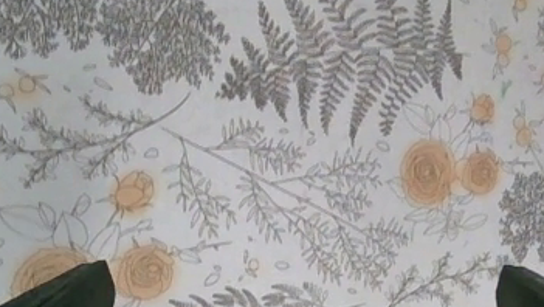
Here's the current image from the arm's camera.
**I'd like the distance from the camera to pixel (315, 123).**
36.3 centimeters

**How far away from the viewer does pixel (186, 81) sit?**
33.4 centimeters

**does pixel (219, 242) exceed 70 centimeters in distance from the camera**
No

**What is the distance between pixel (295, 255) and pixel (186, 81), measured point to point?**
10.8 centimeters

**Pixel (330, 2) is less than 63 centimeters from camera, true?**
Yes

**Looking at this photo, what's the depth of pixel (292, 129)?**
35.7 centimeters

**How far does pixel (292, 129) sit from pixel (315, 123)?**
1.5 centimeters

